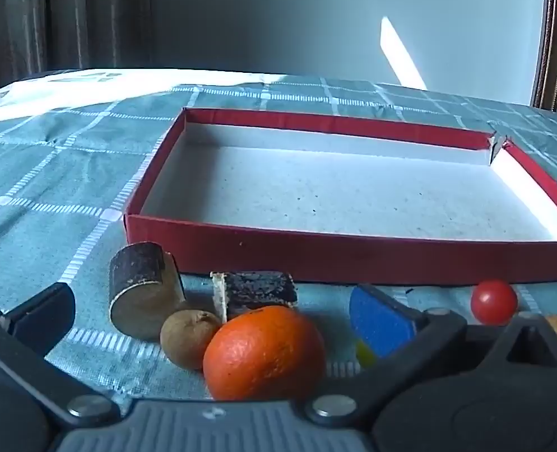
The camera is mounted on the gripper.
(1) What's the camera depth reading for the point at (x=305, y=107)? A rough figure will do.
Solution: approximately 51 centimeters
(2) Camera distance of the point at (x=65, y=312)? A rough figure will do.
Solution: approximately 11 centimeters
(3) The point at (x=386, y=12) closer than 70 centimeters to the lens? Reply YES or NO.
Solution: NO
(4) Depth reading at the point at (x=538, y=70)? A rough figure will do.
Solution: approximately 90 centimeters
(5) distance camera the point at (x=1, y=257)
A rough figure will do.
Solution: approximately 21 centimeters
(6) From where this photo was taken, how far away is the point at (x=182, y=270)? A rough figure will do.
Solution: approximately 21 centimeters
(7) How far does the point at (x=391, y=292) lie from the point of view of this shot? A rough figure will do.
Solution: approximately 22 centimeters
